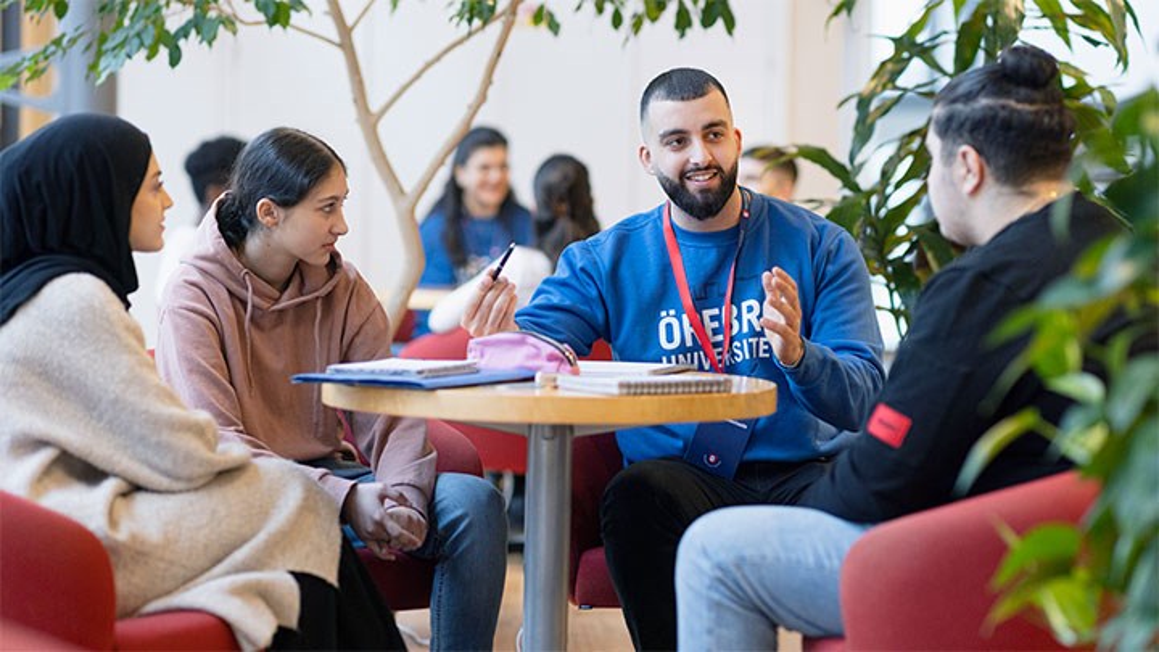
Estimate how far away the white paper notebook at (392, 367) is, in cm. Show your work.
Edge pixels: (331, 365), (477, 368)
Real size ≈ 23.8 cm
Apparent size = sqrt((477 - 331)^2 + (368 - 365)^2) = 146 px
Focal length ≈ 1580 px
Depth = focal length * real size / apparent size = 1580 * 23.8 / 146 = 257.6 cm
